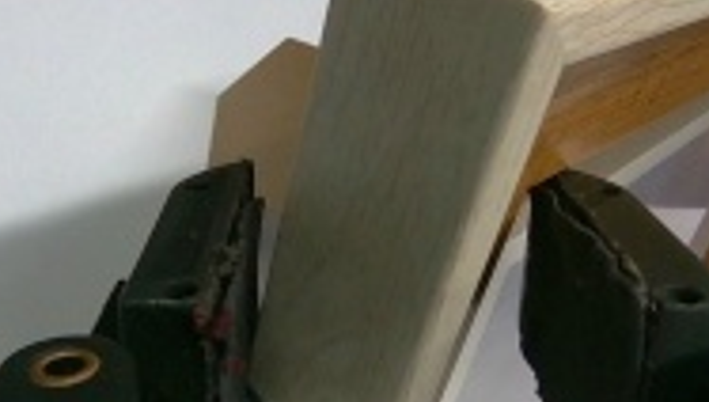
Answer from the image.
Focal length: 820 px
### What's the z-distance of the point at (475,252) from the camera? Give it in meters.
0.084 meters

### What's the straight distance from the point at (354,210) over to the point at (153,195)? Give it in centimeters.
20.2 centimeters

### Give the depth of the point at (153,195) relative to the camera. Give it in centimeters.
27.8 centimeters

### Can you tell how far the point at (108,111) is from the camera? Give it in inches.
11.4 inches

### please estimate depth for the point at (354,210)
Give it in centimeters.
8.8 centimeters

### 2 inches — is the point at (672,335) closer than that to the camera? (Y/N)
N

